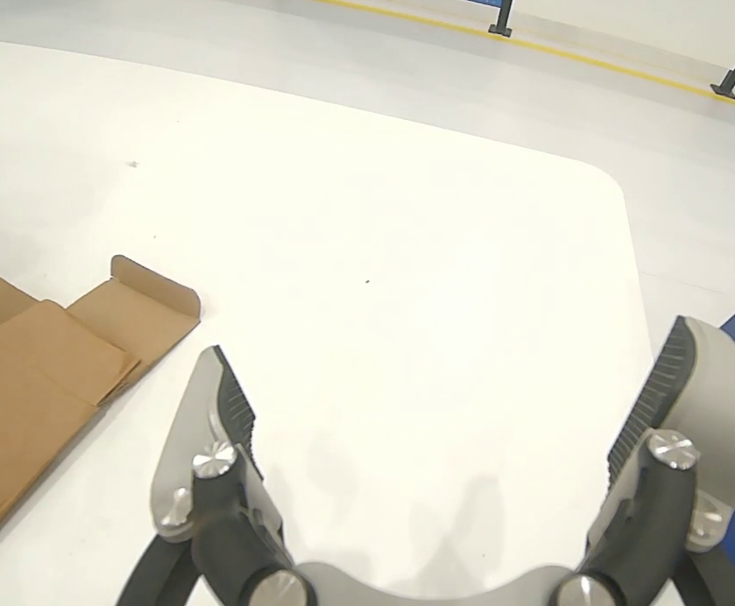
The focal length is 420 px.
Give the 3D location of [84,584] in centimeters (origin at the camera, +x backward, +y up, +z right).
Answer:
(-20.8, -13.7, -13.8)

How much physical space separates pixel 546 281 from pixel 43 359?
0.367 m

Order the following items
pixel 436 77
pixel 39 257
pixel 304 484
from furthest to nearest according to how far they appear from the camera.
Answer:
pixel 436 77 > pixel 39 257 > pixel 304 484

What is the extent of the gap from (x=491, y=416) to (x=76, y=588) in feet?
0.803

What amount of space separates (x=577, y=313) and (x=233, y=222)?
0.987ft

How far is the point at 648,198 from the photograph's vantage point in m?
1.648

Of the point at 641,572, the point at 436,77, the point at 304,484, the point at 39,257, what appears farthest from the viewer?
the point at 436,77

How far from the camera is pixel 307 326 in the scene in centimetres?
31.1

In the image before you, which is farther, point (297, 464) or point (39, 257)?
point (39, 257)

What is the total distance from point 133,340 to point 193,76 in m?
0.384

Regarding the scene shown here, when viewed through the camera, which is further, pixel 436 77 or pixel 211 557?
pixel 436 77

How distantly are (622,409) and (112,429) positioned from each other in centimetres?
33.0

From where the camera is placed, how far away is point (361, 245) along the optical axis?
36.6 centimetres

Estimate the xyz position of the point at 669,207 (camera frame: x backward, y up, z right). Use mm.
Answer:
(-1615, 410, 1293)

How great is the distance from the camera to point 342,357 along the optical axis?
29.5cm

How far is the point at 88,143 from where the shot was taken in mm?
440

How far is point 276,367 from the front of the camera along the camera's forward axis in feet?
0.946

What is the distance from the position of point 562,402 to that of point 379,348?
0.134 metres

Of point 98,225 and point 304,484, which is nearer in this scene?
point 304,484

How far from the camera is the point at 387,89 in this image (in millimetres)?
2131

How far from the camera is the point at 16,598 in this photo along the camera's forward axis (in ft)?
0.666

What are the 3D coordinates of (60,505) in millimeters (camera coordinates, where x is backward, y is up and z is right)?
(-231, -107, -162)

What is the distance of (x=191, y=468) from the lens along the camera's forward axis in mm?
92
